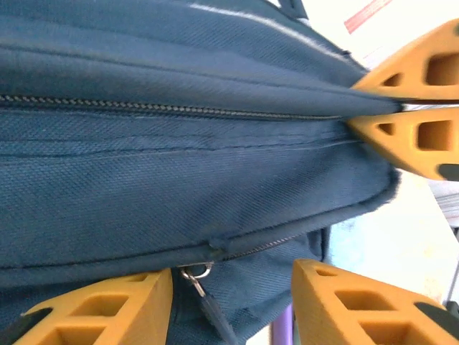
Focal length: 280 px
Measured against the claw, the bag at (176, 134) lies left.
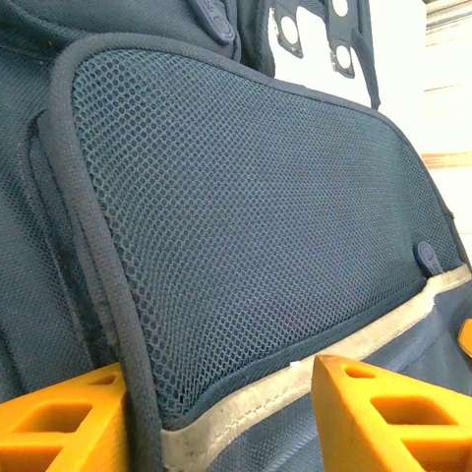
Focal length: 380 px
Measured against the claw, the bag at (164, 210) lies left.
